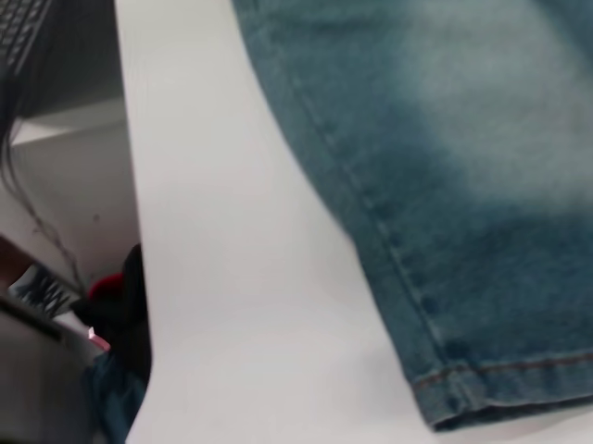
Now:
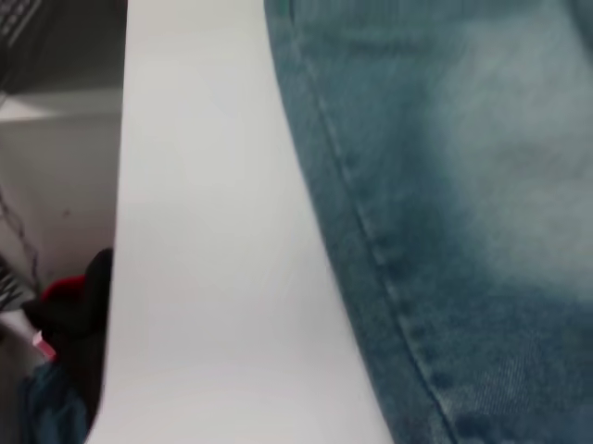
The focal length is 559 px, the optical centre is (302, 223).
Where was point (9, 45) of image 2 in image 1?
[16, 73]
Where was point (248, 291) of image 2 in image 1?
[259, 251]
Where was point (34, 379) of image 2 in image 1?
[95, 368]
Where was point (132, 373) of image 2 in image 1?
[175, 331]
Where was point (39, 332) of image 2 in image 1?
[91, 328]
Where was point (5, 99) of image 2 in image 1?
[21, 123]
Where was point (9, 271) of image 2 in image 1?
[54, 279]
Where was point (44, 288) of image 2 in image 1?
[87, 289]
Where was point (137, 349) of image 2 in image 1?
[176, 312]
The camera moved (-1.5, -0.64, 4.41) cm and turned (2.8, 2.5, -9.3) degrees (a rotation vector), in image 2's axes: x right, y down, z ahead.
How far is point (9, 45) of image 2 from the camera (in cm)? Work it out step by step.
In image 1: (16, 73)
Lens distortion: small
Without the rotation = (16, 73) rotated by (-2.8, -2.5, 9.3) degrees = (15, 52)
Parallax in y = 52 - 45 = 7 px, too small to triangulate
Estimated depth ~ 60.7 cm
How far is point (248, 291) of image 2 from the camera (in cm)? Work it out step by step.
In image 1: (259, 251)
Lens distortion: small
Without the rotation = (259, 251) rotated by (-2.8, -2.5, 9.3) degrees = (228, 269)
Parallax in y = 269 - 291 = -22 px
Pixels from centre = 269 - 223 = 46 px
Depth = (focal length * move down - pixels from centre * move ahead) / parallax = (559 * (-0.64) - 46 * 4.41) / (-22) = (-357.76 - 202.86) / (-22) = -560.62 / (-22) = 25.5 cm
